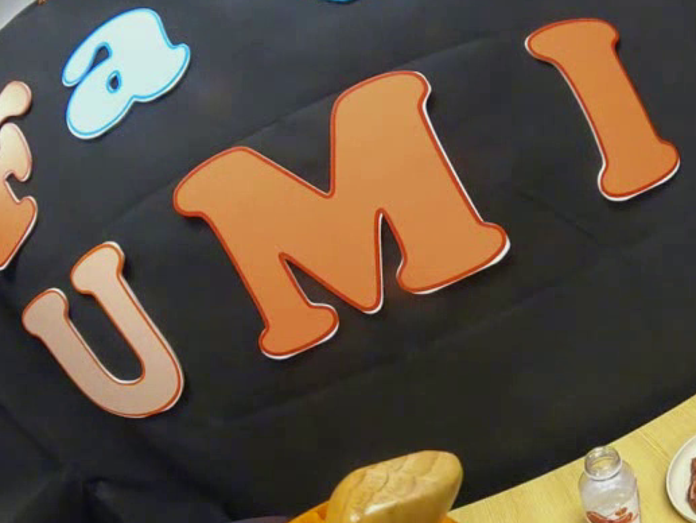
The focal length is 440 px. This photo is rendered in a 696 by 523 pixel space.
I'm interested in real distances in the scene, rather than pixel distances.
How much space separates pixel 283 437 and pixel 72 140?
60.8cm

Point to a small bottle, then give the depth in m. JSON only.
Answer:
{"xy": [610, 502], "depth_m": 0.284}

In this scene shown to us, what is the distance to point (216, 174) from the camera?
0.511 metres

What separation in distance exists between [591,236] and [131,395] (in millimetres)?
749

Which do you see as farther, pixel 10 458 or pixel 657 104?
pixel 10 458

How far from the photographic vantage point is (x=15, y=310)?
609 millimetres

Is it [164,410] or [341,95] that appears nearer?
[341,95]

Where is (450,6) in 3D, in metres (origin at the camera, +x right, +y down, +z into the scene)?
(0.129, -0.391, 0.467)

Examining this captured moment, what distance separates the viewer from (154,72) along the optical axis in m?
0.506

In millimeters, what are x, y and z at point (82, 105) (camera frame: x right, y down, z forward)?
(-398, -279, 521)

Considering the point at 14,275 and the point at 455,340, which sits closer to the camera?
the point at 455,340

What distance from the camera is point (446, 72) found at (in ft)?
1.572

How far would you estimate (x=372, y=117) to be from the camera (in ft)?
1.601

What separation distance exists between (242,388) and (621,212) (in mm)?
597

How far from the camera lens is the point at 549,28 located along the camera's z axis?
0.461m

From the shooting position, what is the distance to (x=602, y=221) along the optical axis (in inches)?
19.46

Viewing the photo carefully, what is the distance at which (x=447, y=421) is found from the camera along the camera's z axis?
0.555m

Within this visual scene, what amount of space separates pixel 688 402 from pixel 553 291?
35.0 centimetres
